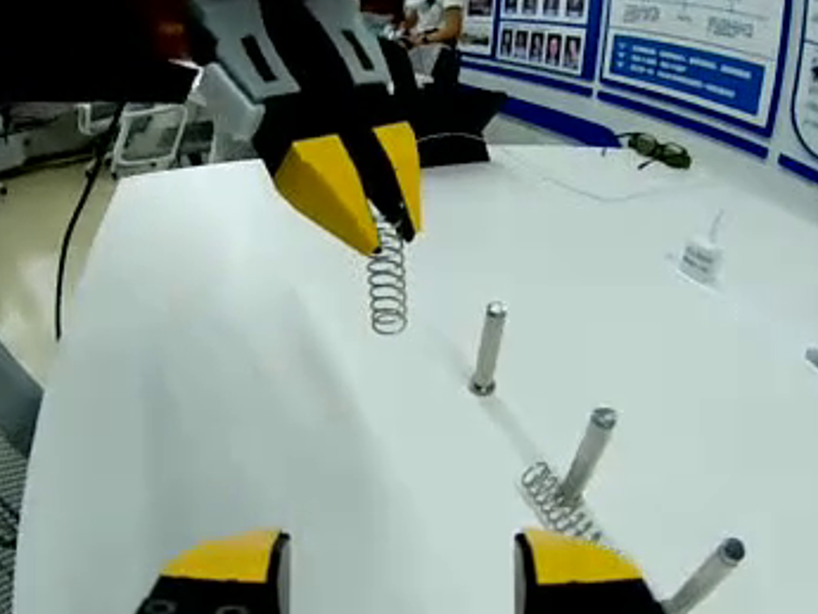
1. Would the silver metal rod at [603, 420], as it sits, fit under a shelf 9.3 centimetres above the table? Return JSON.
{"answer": true}
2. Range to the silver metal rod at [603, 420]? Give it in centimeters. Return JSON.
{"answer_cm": 20.0}
